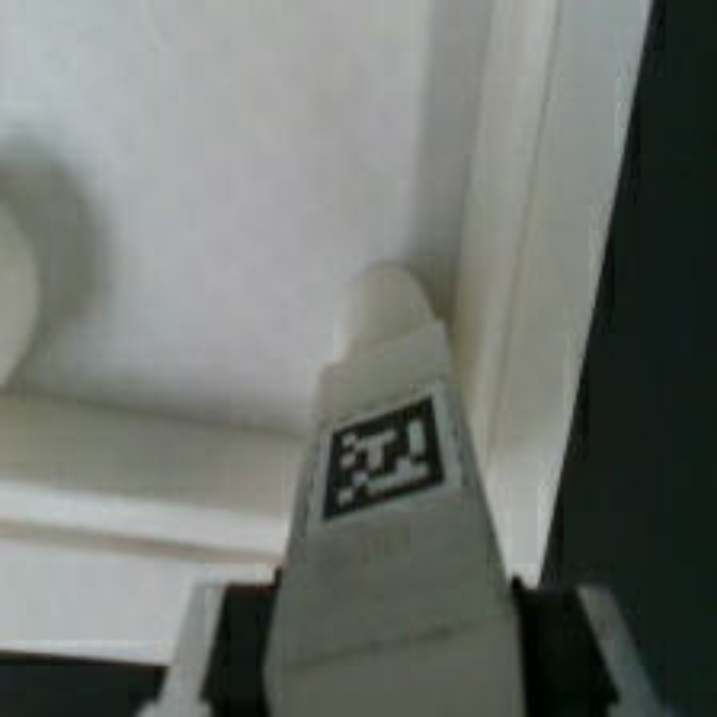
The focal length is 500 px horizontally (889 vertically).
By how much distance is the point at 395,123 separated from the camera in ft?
0.458

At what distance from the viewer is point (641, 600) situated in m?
0.189

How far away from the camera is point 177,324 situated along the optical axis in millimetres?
147

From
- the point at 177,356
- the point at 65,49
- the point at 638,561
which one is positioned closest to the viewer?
the point at 65,49

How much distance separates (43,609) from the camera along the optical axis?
135 mm

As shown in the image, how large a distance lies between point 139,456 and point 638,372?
6.13 inches

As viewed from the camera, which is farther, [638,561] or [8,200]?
[638,561]

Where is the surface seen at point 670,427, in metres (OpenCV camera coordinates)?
(0.105, 0.014, 0.173)

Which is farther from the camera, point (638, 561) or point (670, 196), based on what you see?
point (638, 561)

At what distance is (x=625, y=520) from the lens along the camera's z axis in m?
0.180

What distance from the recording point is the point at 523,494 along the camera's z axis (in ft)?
0.458

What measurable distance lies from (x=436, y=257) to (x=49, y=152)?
106mm

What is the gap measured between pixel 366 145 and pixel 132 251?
6.7 centimetres

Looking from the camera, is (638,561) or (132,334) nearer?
(132,334)

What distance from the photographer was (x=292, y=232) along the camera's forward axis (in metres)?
0.144

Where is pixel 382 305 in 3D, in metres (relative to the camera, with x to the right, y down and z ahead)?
(0.005, -0.007, 0.139)

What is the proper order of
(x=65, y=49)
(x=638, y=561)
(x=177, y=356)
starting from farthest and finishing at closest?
(x=638, y=561), (x=177, y=356), (x=65, y=49)

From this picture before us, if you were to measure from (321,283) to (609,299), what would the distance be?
91 mm

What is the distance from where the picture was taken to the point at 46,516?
5.14 inches

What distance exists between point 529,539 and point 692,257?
0.075m

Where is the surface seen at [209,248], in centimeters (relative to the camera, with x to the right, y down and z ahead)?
(-4.4, -1.7, 14.3)

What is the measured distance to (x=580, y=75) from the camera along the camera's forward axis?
11.5cm

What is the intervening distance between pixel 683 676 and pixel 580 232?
140mm
